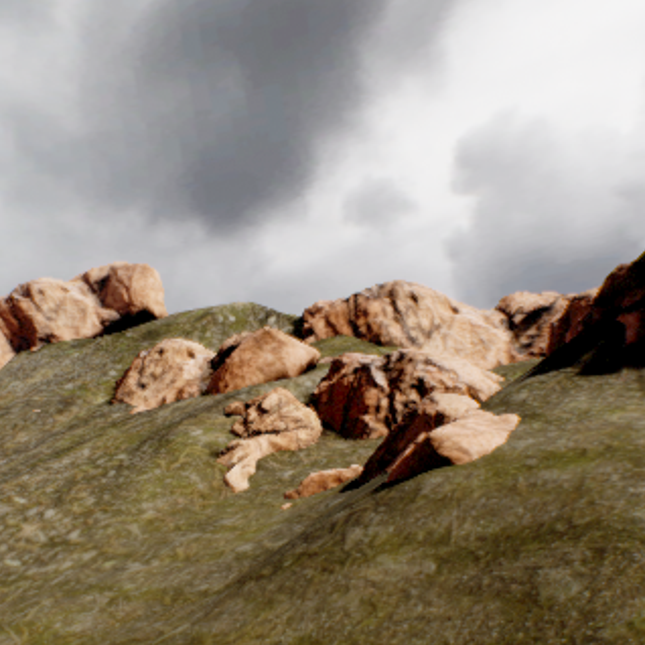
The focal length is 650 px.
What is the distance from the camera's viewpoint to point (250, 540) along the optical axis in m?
22.8

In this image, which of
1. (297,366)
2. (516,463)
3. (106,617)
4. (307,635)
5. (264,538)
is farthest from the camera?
(297,366)

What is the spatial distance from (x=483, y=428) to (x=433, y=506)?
3.99m

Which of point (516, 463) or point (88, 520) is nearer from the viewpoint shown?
point (516, 463)

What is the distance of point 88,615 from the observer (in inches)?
722

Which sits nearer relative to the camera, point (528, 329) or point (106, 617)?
point (106, 617)

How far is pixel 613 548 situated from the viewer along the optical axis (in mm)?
10972

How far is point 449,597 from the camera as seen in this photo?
462 inches

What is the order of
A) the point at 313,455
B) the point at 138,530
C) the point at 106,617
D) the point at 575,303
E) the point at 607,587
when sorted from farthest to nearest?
the point at 313,455 > the point at 575,303 > the point at 138,530 > the point at 106,617 > the point at 607,587

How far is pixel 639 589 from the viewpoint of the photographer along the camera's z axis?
9651 millimetres

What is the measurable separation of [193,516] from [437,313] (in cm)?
4995

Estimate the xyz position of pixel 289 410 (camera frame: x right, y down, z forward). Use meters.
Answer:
(-2.19, 5.73, 39.95)

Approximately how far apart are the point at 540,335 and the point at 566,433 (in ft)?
187

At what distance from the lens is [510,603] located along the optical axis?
1075 centimetres

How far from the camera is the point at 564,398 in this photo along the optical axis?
65.7 feet

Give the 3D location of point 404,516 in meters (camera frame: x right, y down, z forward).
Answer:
(1.94, 4.73, 15.29)

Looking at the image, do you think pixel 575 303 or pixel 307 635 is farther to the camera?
pixel 575 303

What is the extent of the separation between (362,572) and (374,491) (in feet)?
15.9

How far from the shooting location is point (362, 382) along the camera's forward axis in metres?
42.1

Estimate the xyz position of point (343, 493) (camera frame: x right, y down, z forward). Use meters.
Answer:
(0.79, 6.89, 25.04)

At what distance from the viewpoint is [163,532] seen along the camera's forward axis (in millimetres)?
27601

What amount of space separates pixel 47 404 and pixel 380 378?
3868 centimetres

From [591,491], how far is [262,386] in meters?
37.5
